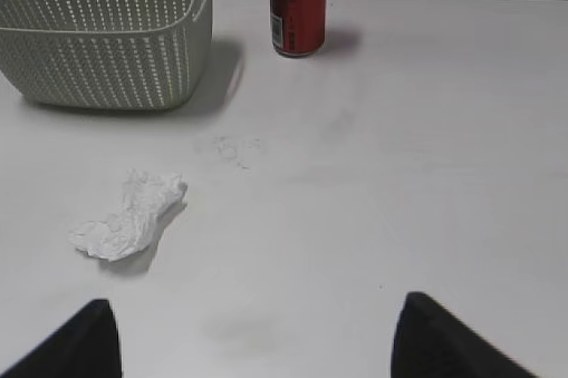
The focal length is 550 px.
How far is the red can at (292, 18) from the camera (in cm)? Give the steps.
Physical span ≈ 5.4 cm
Edge pixels: (270, 18), (325, 18)
Span in pixels = 325 - 270 = 55 px
Distance from the camera = focal length × physical span / span in pixels = 550 × 5.4 / 55 = 54.0 cm
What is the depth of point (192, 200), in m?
0.439
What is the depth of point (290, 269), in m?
0.387
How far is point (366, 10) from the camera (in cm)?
60.2
